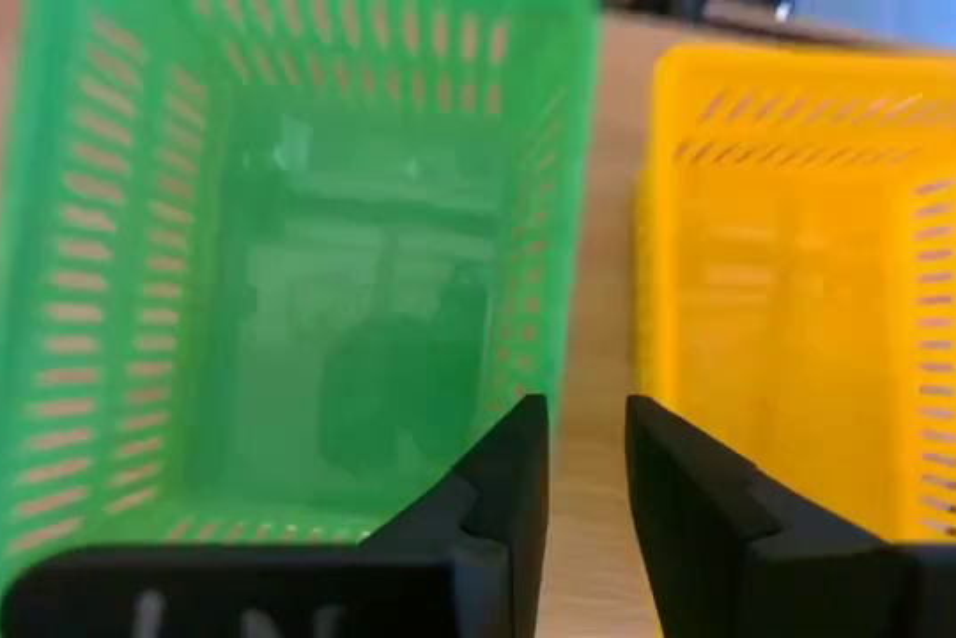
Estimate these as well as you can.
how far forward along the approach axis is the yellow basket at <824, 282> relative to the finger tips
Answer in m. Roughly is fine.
0.10 meters
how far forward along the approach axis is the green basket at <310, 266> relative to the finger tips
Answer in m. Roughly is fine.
0.07 meters
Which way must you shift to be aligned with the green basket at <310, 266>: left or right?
left
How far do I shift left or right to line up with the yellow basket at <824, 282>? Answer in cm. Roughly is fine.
right by 9 centimeters
